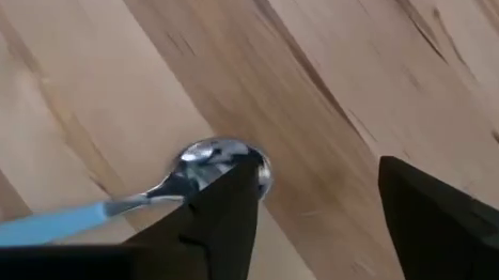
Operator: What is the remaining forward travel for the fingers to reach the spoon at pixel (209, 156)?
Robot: 2.1cm
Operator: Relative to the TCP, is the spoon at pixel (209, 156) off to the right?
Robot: No
